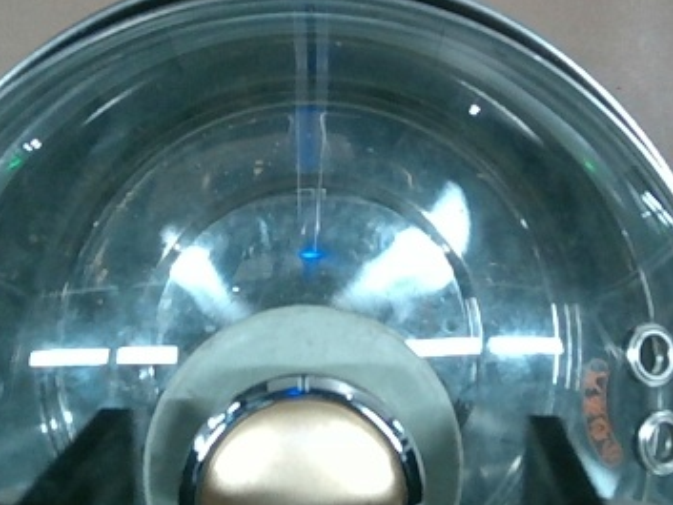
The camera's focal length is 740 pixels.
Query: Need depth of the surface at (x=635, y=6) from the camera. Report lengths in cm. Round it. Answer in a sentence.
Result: The camera sees the surface at (x=635, y=6) at a depth of 33 centimetres.
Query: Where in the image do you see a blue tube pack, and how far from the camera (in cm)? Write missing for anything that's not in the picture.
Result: missing
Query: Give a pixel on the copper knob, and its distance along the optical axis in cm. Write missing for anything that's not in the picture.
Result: (x=305, y=500), 13 centimetres
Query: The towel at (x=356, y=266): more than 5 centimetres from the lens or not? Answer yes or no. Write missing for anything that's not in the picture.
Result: missing
